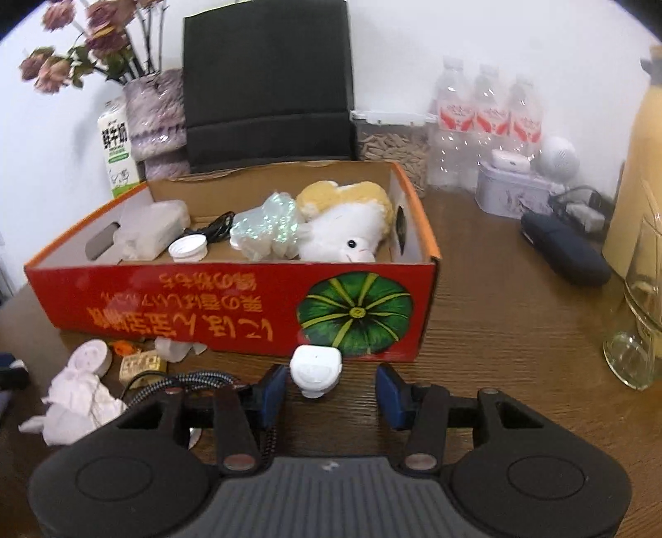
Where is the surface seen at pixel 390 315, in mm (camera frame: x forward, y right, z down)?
(154, 30, 8)

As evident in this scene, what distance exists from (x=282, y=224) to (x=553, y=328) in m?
0.23

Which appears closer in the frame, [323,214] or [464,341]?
[464,341]

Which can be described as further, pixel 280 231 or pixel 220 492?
pixel 280 231

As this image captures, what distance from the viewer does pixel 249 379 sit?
0.564 feet

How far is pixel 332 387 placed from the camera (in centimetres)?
15.3

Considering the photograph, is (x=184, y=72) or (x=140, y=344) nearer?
(x=140, y=344)

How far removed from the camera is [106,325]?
18.8 centimetres

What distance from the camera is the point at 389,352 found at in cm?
17.3

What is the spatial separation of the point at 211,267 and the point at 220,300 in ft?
0.07

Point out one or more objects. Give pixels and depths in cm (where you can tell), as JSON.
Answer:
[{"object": "small white plug", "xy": [315, 371], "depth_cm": 14.6}, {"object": "dark case", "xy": [563, 255], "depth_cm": 24.4}, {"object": "glass", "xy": [637, 331]}, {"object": "red cardboard box", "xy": [207, 306], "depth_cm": 16.2}]

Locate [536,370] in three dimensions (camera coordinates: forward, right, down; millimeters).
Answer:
(165, 133, 47)

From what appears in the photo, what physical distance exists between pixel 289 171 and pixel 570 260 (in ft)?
1.04

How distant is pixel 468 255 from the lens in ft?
0.93

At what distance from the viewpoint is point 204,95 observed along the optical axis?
353 millimetres

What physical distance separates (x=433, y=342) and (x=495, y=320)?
58 millimetres

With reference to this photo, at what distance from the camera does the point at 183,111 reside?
36.9 centimetres

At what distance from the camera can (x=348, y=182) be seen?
0.33 metres
